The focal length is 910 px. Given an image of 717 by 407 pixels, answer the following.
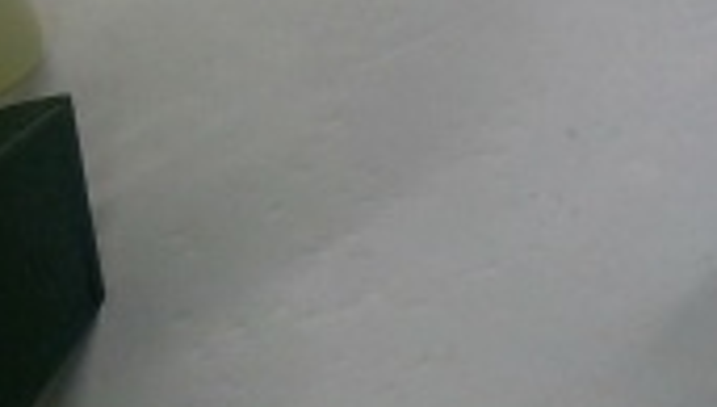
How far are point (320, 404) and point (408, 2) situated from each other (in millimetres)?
49

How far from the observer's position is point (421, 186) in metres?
0.102

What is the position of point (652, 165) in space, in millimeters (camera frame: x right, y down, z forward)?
(33, -4, 100)

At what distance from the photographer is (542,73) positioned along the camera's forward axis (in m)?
0.105

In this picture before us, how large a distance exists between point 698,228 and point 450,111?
31 mm

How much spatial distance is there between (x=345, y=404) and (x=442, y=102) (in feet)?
0.117

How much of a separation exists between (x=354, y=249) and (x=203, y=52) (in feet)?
0.101

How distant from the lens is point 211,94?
108mm

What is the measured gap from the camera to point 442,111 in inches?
4.12

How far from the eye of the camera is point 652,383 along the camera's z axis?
91 mm

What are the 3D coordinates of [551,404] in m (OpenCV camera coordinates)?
(0.020, 0.020, 0.091)

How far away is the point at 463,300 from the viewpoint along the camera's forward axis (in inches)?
3.79

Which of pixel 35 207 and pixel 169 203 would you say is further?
pixel 169 203

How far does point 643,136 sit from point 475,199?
2.1cm

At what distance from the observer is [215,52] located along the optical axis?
110 mm

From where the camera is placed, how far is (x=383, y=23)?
0.110 meters

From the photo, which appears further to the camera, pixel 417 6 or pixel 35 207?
pixel 417 6

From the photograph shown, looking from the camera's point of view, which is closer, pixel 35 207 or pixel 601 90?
pixel 35 207

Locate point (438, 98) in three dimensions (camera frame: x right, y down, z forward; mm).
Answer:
(9, -12, 105)

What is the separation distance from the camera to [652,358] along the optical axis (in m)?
0.092

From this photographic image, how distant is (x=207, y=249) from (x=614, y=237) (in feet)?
0.145
